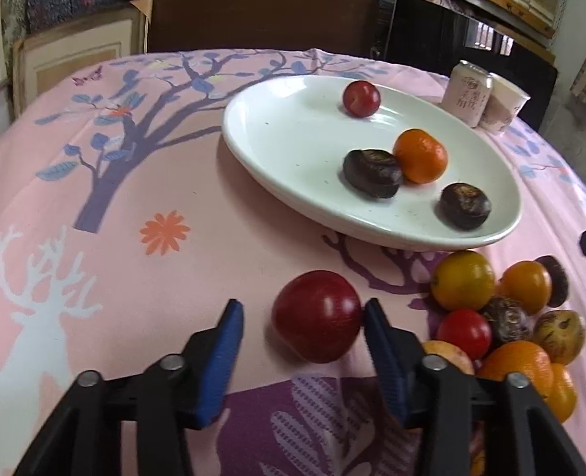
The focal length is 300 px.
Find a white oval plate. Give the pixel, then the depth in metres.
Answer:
[288,135], 0.249 metres

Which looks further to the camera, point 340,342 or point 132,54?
point 132,54

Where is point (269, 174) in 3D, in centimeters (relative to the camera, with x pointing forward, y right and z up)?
(15.3, -1.3, 3.3)

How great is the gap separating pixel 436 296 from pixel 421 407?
102 mm

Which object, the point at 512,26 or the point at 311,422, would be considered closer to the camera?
the point at 311,422

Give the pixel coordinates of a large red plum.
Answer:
(316, 316)

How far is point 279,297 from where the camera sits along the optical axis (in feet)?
0.400

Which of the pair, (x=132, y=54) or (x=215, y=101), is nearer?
(x=215, y=101)

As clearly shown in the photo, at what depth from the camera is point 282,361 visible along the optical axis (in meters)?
0.130

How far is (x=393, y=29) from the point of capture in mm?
811

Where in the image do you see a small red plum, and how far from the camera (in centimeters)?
(362, 99), 27.7 centimeters

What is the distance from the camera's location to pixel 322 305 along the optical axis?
0.111m

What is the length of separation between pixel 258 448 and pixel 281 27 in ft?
3.693

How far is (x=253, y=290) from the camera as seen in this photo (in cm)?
15.3

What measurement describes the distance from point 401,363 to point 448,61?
3.987 ft

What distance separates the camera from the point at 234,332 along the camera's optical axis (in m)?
0.105

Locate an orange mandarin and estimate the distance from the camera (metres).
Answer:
(421,155), 0.200 metres

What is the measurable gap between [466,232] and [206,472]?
21.0 centimetres

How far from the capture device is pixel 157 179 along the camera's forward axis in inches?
7.90

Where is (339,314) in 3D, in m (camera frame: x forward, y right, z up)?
(0.110, 0.018, -0.030)

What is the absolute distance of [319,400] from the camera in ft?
0.391
